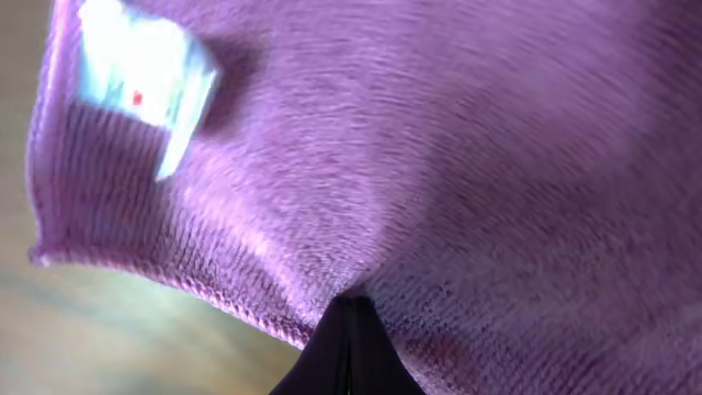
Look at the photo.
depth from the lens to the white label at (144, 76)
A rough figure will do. about 8cm
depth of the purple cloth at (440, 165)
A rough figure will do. about 8cm
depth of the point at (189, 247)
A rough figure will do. about 10cm
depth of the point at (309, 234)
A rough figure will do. about 9cm
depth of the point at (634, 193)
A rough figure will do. about 7cm
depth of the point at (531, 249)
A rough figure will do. about 8cm
